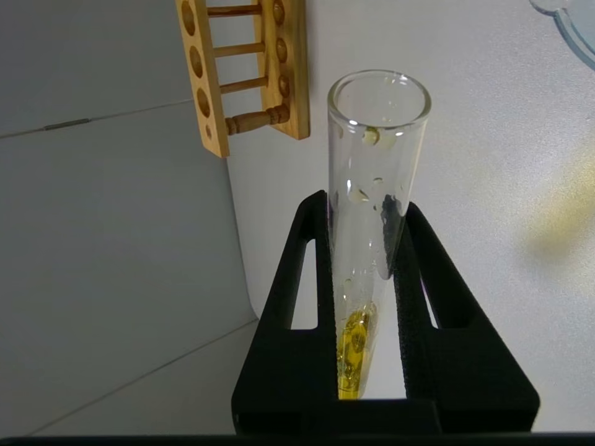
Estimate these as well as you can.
Find the depth of the point at (509, 74).
A) 185 millimeters
B) 95 millimeters
-> A) 185 millimeters
In this image, which is closer: the point at (436, 103) or the point at (121, 195)?
A) the point at (121, 195)
B) the point at (436, 103)
-> B) the point at (436, 103)
From where the camera stands, is the point at (419, 274) or the point at (157, 235) closer?
A) the point at (419, 274)
B) the point at (157, 235)
-> A) the point at (419, 274)
the depth at the point at (553, 61)?
A) 278 millimeters
B) 99 millimeters
C) 166 millimeters
-> C) 166 millimeters
Along the viewing direction, how far away is the point at (534, 227)?
A) 134 millimeters
B) 300 millimeters
C) 200 millimeters
D) 89 millimeters
-> C) 200 millimeters
In three-dimensional space, how far apart are the point at (121, 195) and the point at (534, 227)?
A) 482 millimeters
B) 240 millimeters
-> A) 482 millimeters
